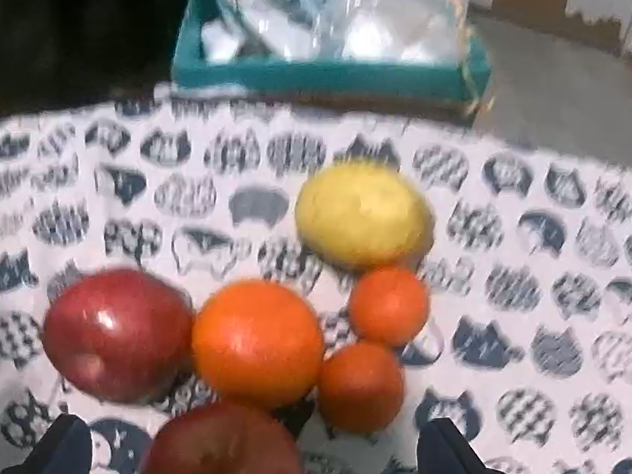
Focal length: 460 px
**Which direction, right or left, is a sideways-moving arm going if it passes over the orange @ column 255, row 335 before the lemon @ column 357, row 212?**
Right

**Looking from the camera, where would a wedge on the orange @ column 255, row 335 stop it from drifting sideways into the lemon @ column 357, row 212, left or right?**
Right

